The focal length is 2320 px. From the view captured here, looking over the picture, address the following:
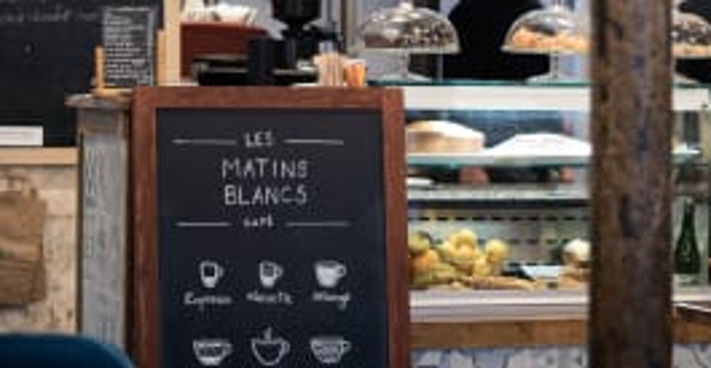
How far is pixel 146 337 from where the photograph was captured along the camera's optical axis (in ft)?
18.2

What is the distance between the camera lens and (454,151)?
20.0 feet

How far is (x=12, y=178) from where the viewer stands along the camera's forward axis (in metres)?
9.03

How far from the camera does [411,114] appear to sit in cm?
613

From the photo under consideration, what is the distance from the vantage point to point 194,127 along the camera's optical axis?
18.6 ft

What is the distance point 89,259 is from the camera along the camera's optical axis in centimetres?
632

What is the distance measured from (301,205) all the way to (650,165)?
165cm

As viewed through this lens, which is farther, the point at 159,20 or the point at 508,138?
the point at 159,20

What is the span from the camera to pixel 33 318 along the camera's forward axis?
9125 mm

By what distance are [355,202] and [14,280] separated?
3.58 m

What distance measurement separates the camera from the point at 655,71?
4.19 metres

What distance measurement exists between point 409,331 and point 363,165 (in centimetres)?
43

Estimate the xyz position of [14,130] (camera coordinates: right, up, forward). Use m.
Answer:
(-1.31, 0.21, 9.02)

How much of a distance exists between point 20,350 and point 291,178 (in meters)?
1.58

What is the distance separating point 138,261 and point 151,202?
149 mm

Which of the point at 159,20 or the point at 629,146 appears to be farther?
the point at 159,20

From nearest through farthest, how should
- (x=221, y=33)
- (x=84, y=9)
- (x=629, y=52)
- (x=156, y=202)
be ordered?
(x=629, y=52), (x=156, y=202), (x=221, y=33), (x=84, y=9)

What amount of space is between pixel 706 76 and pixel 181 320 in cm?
281

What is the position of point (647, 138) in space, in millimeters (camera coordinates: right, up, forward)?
(530, 82, 4188)

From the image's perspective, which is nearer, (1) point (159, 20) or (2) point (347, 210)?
(2) point (347, 210)

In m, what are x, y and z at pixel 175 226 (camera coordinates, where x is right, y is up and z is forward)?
(-0.43, -0.10, 5.63)

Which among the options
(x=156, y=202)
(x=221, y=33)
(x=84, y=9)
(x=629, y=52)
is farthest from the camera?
(x=84, y=9)

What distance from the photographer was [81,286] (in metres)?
6.49
